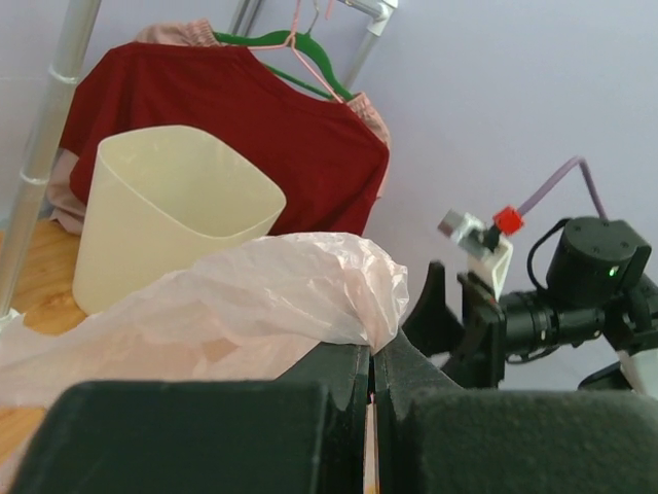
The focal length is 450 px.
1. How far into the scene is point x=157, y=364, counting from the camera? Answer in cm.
14.0 cm
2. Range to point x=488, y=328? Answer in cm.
32.6 cm
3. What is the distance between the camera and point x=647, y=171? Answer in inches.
25.4 in
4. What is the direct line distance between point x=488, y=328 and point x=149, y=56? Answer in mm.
564 mm
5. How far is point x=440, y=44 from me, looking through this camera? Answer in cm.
72.2 cm
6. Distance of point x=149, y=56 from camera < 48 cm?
no
